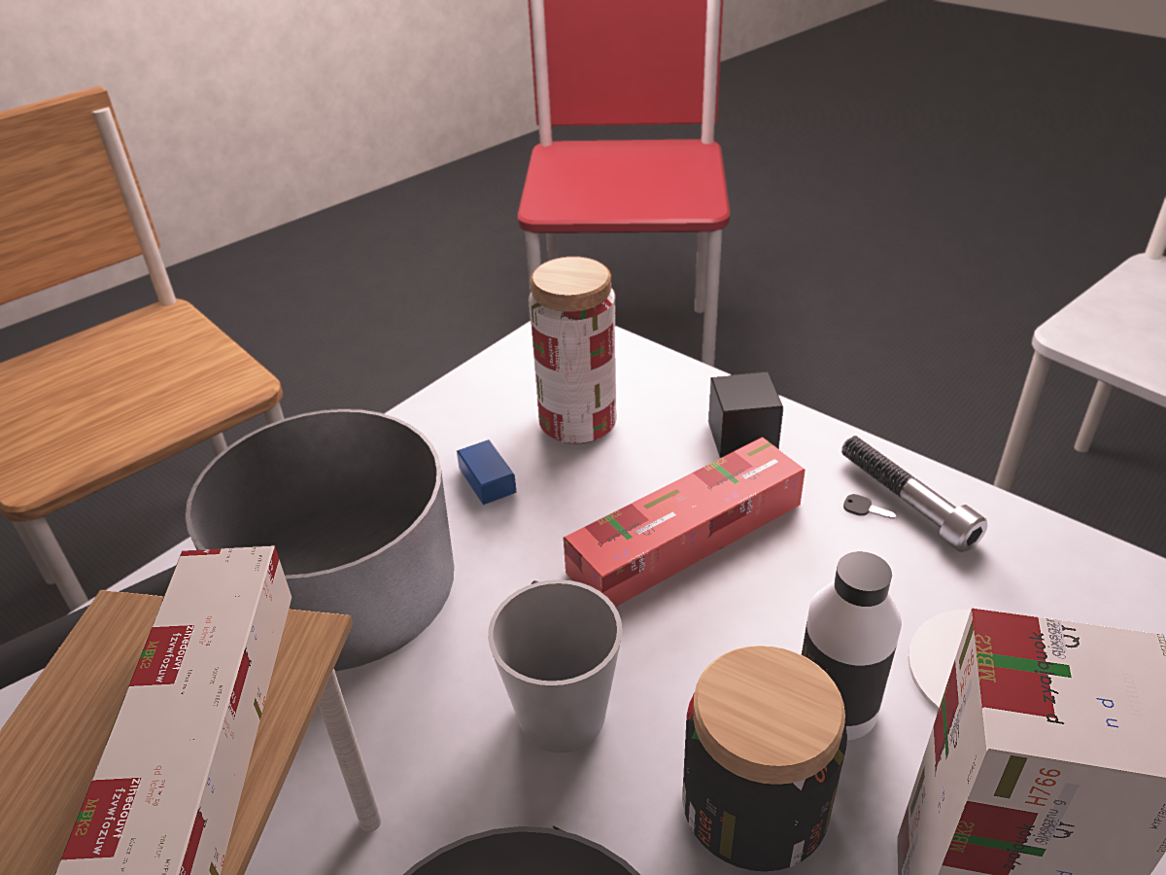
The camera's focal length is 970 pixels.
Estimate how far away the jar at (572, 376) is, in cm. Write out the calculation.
True span ≈ 15.6 cm
Edge pixels: (571, 257), (574, 443)
Span in the image = √((574 − 571)² + (443 − 257)²) = 186 px
Distance = focal length × true span ÷ span in the image = 970 × 15.6 ÷ 186 = 81.4 cm
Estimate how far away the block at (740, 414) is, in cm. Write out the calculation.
True span ≈ 6.3 cm
Edge pixels: (708, 417), (782, 411)
Span in the image = √((782 − 708)² + (417 − 411)²) = 74 px
Distance = focal length × true span ÷ span in the image = 970 × 6.3 ÷ 74 = 82.6 cm
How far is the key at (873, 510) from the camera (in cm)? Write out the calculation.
True span ≈ 3.9 cm
Edge pixels: (844, 500), (894, 517)
Span in the image = √((894 − 844)² + (517 − 500)²) = 53 px
Distance = focal length × true span ÷ span in the image = 970 × 3.9 ÷ 53 = 71.4 cm
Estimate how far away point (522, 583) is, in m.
0.710
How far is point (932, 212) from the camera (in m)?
2.949
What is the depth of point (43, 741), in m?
0.428
